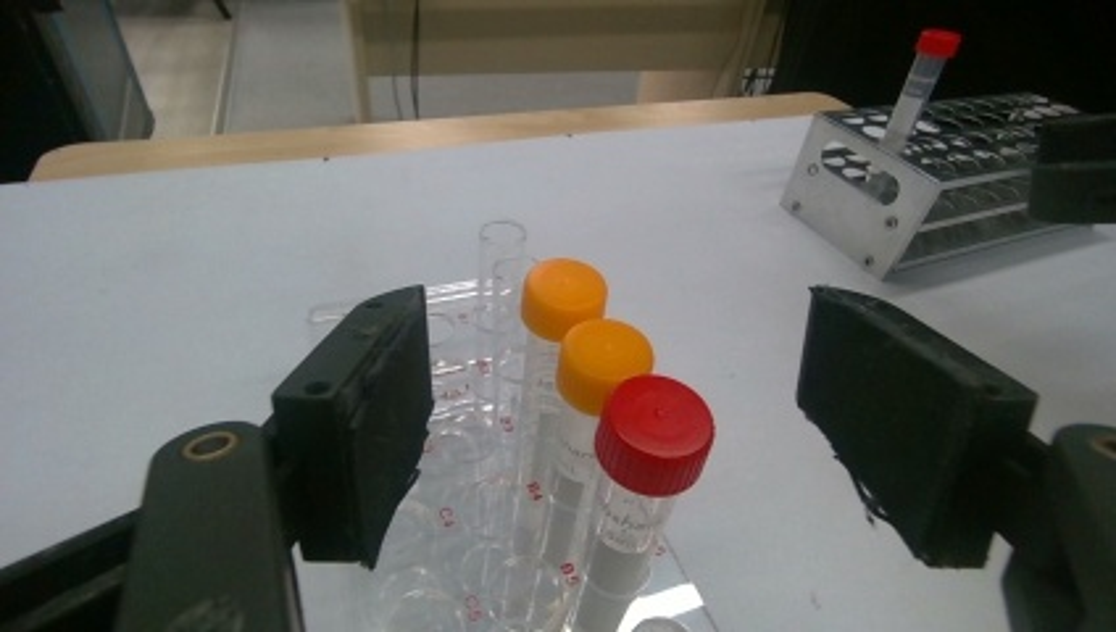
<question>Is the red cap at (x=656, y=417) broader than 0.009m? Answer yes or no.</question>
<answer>yes</answer>
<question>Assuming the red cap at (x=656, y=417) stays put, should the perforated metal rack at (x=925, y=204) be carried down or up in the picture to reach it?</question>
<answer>down</answer>
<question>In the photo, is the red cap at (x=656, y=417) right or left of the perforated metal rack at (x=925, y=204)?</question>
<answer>left</answer>
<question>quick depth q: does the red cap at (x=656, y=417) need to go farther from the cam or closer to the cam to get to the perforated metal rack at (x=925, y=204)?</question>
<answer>farther</answer>
